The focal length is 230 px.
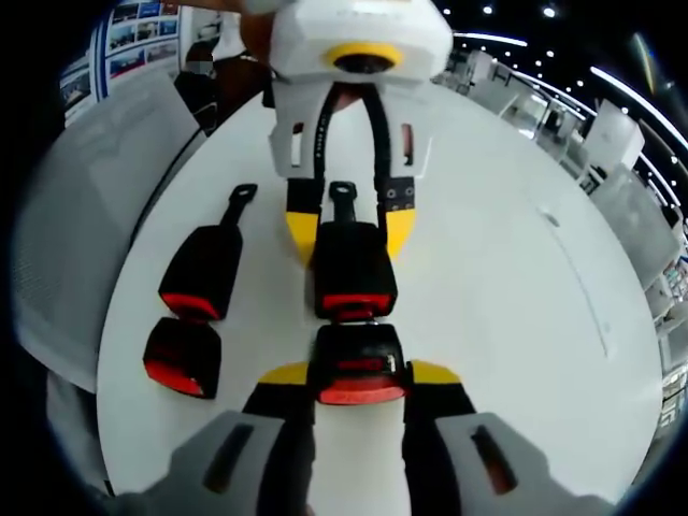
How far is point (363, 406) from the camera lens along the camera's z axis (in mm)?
120

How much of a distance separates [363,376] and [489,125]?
924 mm

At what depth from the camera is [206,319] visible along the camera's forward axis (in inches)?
5.27

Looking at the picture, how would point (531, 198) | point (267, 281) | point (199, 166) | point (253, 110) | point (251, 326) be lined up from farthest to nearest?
1. point (253, 110)
2. point (531, 198)
3. point (199, 166)
4. point (267, 281)
5. point (251, 326)

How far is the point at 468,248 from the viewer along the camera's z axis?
0.681 feet

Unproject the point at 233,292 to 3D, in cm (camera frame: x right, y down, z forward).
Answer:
(-8.9, 2.3, 15.4)

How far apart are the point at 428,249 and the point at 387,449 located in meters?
0.166

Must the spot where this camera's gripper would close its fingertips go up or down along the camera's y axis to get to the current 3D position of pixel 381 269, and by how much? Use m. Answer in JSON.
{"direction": "up", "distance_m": 0.057}

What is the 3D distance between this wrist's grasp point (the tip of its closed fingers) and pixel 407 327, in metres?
0.049

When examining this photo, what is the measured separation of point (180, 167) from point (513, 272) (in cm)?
48.1

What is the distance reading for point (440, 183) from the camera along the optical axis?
10.76 inches

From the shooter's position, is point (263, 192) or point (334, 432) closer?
point (334, 432)

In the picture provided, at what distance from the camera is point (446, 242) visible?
209mm

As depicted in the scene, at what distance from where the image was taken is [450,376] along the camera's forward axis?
0.275ft

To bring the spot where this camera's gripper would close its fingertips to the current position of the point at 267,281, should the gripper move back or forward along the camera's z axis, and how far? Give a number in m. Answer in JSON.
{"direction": "forward", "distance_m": 0.038}

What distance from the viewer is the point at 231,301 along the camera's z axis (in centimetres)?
15.0

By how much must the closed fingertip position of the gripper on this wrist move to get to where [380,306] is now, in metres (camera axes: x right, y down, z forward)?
(0.014, -0.034, 0.015)

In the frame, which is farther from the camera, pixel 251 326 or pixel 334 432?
pixel 251 326

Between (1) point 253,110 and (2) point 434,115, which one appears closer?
(1) point 253,110

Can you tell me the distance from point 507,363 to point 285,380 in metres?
0.169

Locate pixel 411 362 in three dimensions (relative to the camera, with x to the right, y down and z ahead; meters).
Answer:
(0.030, 0.051, 0.105)

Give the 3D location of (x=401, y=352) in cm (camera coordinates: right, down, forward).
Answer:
(2.8, 5.0, 11.8)

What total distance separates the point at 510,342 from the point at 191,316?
0.826ft

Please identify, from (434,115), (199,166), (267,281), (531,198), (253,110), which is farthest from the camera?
(434,115)

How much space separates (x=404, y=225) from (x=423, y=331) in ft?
0.252

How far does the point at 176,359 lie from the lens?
92mm

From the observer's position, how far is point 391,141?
0.118 metres
